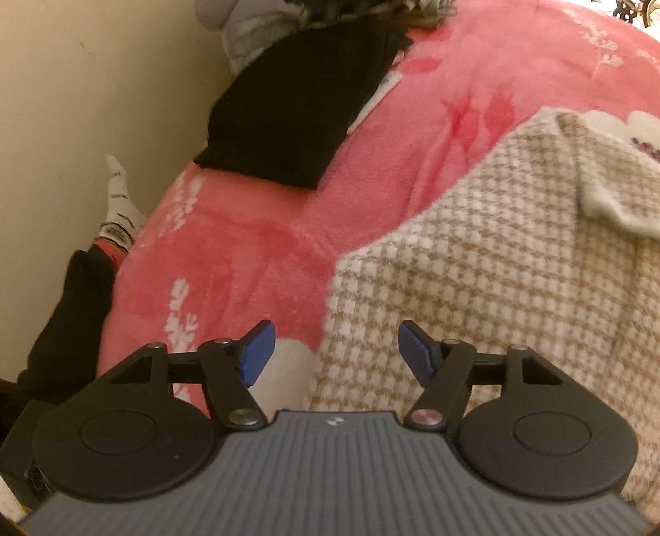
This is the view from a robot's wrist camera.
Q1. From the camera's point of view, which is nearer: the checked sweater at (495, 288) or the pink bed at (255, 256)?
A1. the checked sweater

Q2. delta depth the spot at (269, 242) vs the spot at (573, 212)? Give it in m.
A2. 0.115 m

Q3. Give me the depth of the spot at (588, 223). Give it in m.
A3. 0.171 m

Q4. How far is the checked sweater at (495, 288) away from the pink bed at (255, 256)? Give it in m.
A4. 0.213 m

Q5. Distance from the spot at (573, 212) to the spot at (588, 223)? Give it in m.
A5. 0.015 m

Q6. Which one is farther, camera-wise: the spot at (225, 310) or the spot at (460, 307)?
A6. the spot at (225, 310)

